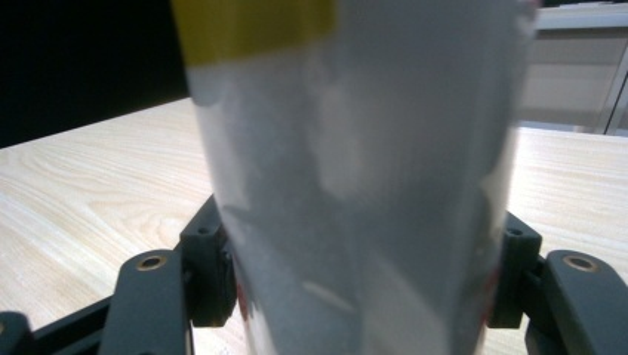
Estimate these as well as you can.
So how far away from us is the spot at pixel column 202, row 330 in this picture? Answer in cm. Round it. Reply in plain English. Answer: Looking through the camera, the spot at pixel column 202, row 330 is about 16 centimetres away.
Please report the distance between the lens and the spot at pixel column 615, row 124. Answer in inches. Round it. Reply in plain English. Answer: The spot at pixel column 615, row 124 sits 36 inches from the camera.
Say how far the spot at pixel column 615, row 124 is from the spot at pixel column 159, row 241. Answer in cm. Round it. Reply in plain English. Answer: Measured point to point, the spot at pixel column 615, row 124 and the spot at pixel column 159, row 241 are 121 centimetres apart.
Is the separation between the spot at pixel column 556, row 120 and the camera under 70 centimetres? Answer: Nope
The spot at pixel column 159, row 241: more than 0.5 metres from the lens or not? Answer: Nope
